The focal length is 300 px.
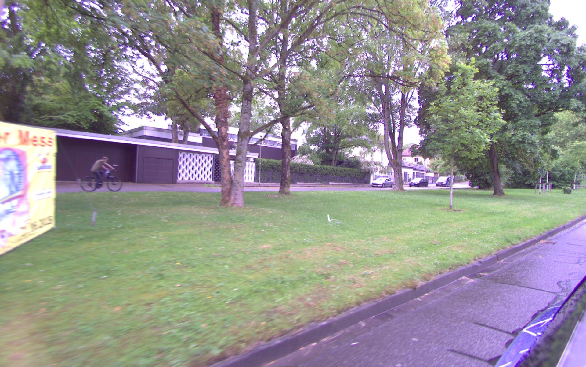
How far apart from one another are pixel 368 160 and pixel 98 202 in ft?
139

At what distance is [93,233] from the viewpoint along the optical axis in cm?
561

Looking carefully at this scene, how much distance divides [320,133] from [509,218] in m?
34.1

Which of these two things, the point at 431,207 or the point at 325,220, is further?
the point at 431,207

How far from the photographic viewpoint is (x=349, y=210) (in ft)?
35.8

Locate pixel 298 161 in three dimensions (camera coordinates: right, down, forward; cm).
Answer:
(113, -218, 3711)

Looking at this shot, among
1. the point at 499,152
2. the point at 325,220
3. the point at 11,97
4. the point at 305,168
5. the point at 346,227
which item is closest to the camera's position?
the point at 346,227

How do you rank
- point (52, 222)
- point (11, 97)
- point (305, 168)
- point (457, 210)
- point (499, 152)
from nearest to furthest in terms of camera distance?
point (52, 222) → point (457, 210) → point (11, 97) → point (499, 152) → point (305, 168)

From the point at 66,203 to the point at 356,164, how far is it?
41.8 meters

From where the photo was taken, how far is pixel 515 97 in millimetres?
17845

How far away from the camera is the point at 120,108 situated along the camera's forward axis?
99.7 feet

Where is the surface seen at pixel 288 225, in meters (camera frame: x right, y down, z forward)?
(-0.02, 1.04, 7.25)

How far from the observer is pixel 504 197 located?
21607 mm

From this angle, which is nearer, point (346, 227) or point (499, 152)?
point (346, 227)

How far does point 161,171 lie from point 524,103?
2579 centimetres

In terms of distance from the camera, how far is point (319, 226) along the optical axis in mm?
7294

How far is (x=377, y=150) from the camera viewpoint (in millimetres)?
60381

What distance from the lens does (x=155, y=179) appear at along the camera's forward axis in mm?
24708

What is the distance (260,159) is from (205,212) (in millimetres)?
23992

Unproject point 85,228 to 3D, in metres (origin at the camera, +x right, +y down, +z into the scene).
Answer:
(-3.91, 0.90, 5.81)

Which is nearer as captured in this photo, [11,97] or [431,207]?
[431,207]

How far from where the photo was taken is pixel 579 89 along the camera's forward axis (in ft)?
57.4

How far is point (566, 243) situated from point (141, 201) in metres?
12.3
